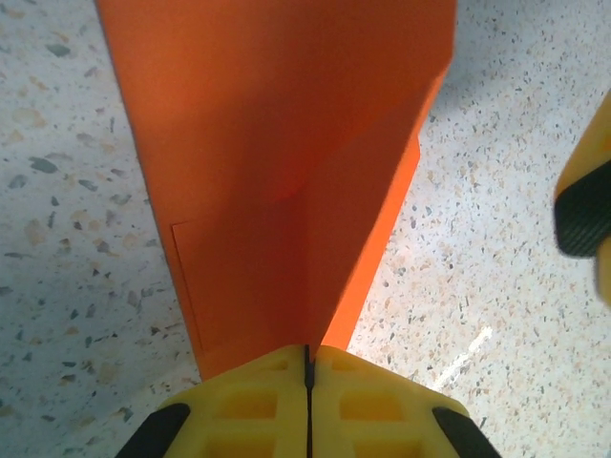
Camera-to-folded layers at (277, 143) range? 0.11 m
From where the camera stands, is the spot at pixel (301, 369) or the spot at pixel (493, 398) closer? The spot at pixel (301, 369)
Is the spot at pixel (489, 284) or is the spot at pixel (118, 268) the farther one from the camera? The spot at pixel (489, 284)
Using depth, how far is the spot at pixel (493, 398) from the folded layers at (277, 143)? 0.15 m
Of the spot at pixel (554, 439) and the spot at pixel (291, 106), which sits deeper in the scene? The spot at pixel (554, 439)
